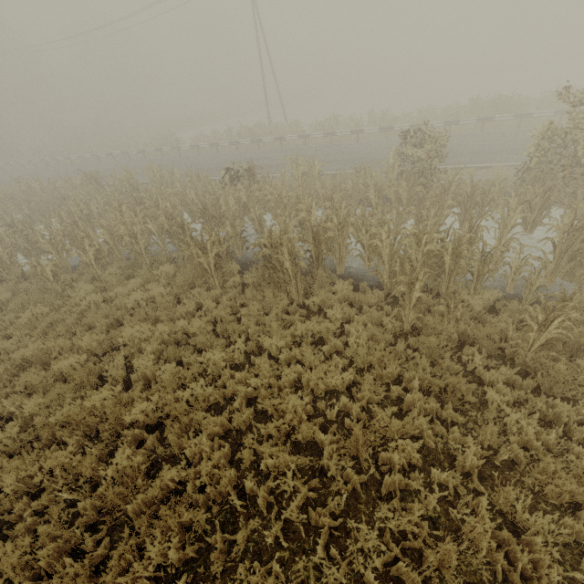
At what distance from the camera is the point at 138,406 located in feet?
16.9

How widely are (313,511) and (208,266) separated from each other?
20.2 feet

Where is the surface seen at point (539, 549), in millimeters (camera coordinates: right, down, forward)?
(2764, 2876, 3258)

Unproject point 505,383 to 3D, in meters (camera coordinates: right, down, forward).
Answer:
(3.82, 1.64, 5.23)

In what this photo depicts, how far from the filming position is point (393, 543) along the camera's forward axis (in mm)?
3713

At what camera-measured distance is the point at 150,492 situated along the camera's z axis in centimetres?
434

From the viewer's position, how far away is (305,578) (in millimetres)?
3559

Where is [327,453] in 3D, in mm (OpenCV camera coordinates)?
(532, 2451, 4418)

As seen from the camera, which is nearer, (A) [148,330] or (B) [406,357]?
(B) [406,357]

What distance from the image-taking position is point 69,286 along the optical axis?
9.70 m

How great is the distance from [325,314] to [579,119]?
29.0 ft

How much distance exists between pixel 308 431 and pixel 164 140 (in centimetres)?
3137

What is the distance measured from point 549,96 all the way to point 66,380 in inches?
1130

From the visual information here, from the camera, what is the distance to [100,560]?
3965mm

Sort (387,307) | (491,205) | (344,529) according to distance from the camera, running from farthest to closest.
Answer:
(491,205)
(387,307)
(344,529)

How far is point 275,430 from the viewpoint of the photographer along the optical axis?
15.2 ft

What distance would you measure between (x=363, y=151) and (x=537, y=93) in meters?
31.5

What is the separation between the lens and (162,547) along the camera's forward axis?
3916 mm

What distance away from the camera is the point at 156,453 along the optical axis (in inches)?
199

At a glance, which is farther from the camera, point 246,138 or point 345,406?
point 246,138

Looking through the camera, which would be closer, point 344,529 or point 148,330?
point 344,529

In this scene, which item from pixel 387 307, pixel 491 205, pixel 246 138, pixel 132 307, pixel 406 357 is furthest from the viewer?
pixel 246 138
